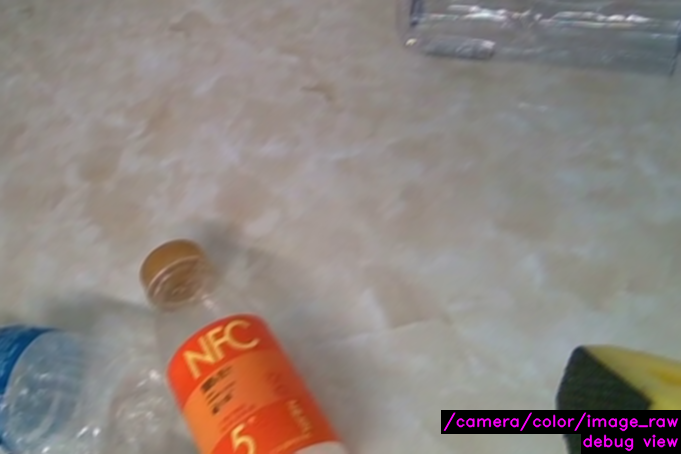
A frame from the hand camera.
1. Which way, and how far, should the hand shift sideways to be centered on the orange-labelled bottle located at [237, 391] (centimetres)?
Just about 0.7 cm to the left.
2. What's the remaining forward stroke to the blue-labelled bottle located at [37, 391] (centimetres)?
Estimated 17.2 cm.
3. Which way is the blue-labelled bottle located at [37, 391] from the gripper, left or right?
The answer is left.
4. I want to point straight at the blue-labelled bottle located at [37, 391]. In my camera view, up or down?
Down from the camera's view.
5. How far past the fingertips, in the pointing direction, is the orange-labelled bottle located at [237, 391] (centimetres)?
That'd be 13.6 cm.
